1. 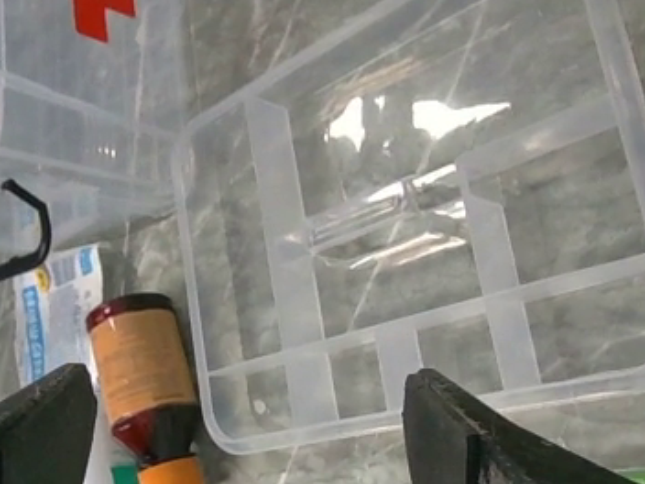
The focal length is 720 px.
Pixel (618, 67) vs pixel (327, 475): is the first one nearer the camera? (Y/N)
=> Y
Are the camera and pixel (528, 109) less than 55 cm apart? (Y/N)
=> Y
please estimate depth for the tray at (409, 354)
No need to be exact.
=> About 28 cm
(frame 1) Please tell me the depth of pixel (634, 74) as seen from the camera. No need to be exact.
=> About 22 cm
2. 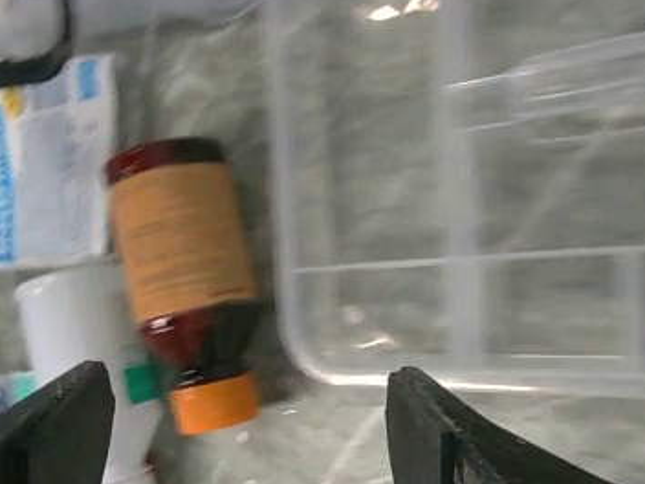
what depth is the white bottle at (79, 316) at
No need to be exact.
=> About 26 cm
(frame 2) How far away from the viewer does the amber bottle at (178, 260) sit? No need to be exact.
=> About 23 cm
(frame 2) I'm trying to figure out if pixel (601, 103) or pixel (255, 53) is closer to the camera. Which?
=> Pixel (601, 103)
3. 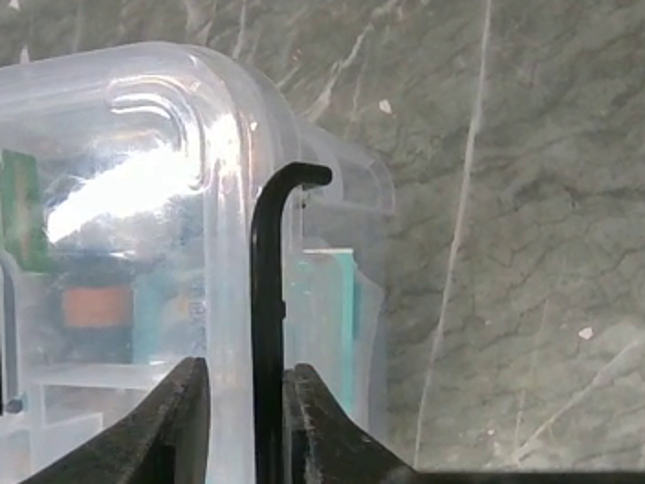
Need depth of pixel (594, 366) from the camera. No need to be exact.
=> About 25 cm
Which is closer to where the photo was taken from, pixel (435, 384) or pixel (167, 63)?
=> Pixel (167, 63)
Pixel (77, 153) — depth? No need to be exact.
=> About 17 cm
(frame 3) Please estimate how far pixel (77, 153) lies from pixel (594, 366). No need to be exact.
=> About 18 cm
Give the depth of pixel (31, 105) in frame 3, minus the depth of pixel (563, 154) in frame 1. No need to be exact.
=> -8 cm
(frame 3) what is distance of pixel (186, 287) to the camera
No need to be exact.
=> About 15 cm
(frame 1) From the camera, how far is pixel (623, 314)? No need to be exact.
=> About 23 cm
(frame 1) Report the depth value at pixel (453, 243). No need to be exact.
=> About 28 cm
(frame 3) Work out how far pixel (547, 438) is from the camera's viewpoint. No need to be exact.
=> About 25 cm
